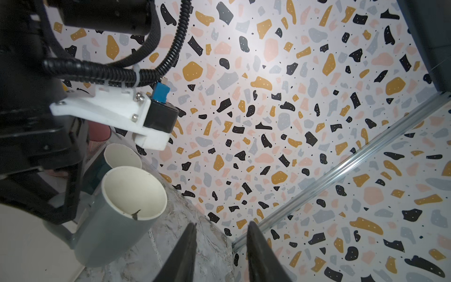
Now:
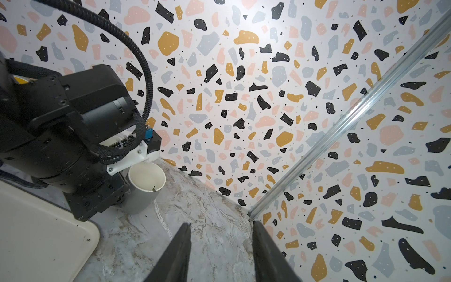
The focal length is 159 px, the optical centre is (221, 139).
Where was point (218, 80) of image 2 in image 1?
[230, 113]
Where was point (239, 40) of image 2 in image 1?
[255, 84]
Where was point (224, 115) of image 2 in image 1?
[228, 145]
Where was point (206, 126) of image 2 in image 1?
[209, 151]
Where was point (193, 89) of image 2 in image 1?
[205, 115]
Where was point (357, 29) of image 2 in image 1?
[353, 99]
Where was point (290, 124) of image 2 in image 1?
[286, 165]
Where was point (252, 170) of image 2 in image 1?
[244, 202]
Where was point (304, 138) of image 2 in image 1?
[297, 180]
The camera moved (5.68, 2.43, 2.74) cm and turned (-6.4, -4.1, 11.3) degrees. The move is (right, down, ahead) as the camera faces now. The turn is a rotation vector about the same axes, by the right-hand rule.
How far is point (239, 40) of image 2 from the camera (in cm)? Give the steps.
Same point in image 1: (255, 84)
Lens distortion: small, but non-square pixels can throw off triangulation
Estimated depth ≈ 48.5 cm
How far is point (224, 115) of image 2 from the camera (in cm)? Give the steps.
Same point in image 1: (228, 145)
Lens distortion: small
Without the rotation = (228, 145) rotated by (6.4, 4.1, -11.3) degrees = (239, 125)
Shift in x = 239 − 224 = 15 px
Pixels from centre = 239 − 221 = 18 px
Depth = (focal length × move right − pixels from centre × move ahead) / shift = (159 × 5.68 − 18 × 2.74) / 15 = (903.12 − 49.32) / 15 = 853.8 / 15 = 56.9 cm
